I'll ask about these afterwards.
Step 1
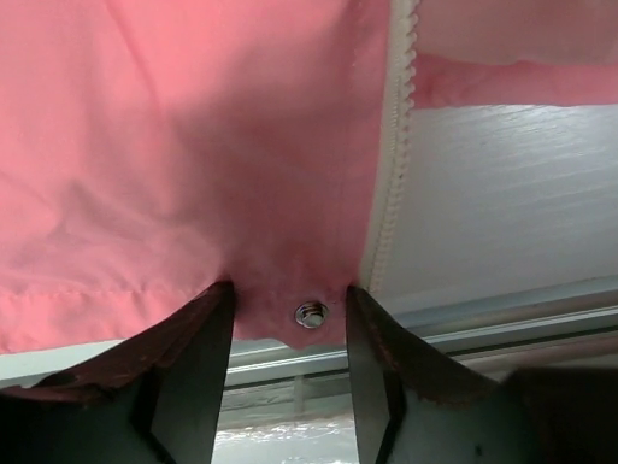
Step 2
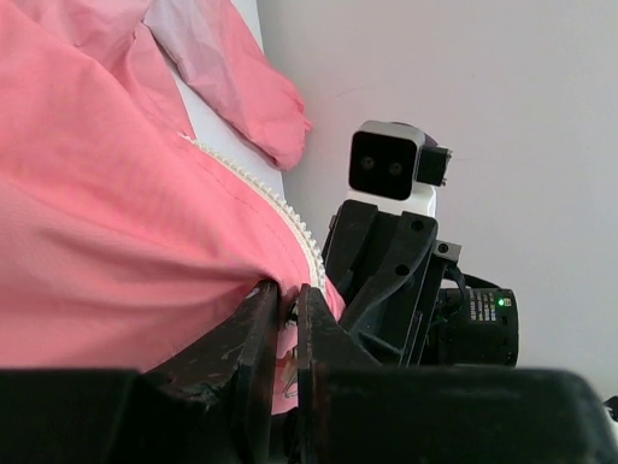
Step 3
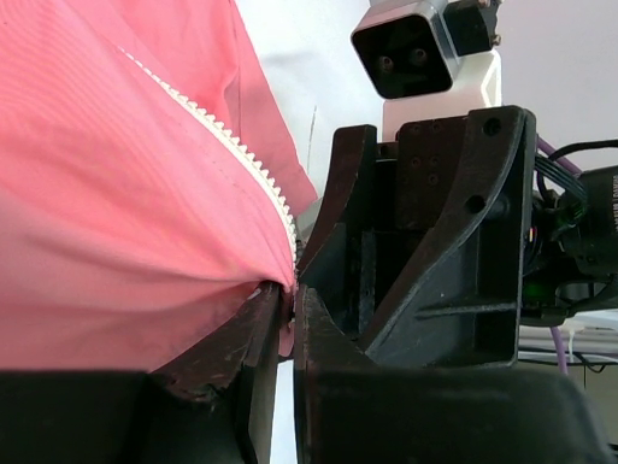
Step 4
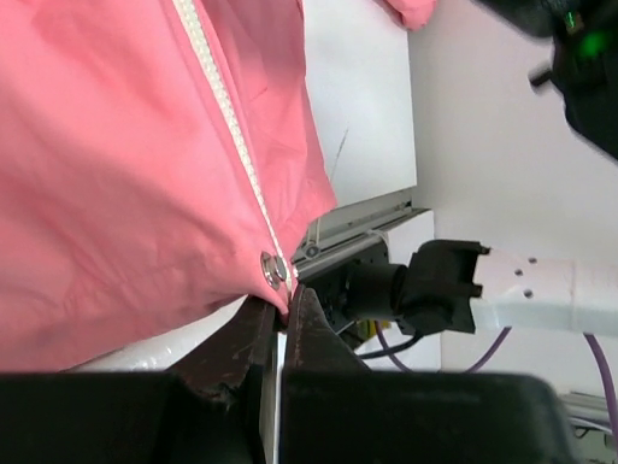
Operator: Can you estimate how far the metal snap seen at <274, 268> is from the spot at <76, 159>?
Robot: That's roughly 3 inches.
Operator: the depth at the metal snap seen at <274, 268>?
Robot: Around 5 inches.
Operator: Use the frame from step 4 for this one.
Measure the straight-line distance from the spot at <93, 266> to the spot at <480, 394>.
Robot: Best guess: 6 inches.
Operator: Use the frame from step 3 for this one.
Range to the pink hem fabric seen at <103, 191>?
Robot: Maybe 5 inches.
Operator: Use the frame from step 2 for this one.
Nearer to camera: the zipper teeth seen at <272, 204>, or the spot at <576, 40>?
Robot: The zipper teeth seen at <272, 204> is closer to the camera.
